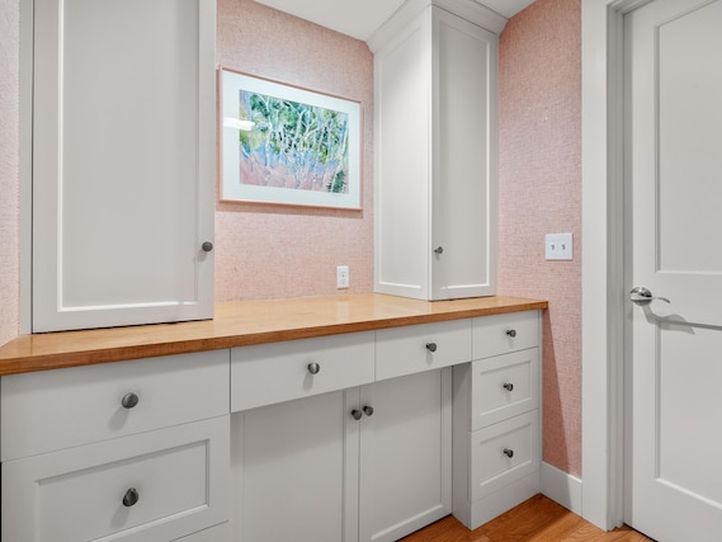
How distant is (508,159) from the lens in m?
1.92

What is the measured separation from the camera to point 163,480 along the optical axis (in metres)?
0.94

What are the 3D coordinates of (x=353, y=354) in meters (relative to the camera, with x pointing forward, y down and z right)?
(1.22, 0.27, -0.03)

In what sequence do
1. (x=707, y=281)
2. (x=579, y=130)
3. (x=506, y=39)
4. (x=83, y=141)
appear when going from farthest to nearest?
1. (x=506, y=39)
2. (x=579, y=130)
3. (x=707, y=281)
4. (x=83, y=141)

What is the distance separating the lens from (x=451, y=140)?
1815 mm

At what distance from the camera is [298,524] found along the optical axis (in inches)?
48.7

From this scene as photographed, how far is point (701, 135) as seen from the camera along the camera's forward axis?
1.36 m

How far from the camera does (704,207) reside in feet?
4.46

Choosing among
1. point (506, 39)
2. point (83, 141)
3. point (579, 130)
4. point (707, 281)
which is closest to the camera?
point (83, 141)

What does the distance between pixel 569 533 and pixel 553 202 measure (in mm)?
1351

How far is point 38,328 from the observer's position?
3.27ft

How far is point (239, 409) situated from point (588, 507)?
59.2 inches

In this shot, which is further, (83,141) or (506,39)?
(506,39)

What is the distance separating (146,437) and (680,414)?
1.78m

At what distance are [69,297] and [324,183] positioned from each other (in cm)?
119

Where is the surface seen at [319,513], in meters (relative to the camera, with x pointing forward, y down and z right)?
(1.27, 0.81, -0.14)

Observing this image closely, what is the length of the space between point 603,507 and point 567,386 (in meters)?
0.46

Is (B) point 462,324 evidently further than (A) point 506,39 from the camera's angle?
No

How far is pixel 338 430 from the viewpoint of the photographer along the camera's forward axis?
130 cm

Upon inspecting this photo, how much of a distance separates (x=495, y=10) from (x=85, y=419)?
228 centimetres

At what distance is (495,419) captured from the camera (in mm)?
1600

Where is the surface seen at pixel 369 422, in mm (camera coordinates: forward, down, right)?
(1371, 543, 30)

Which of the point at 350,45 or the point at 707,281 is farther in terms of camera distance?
the point at 350,45
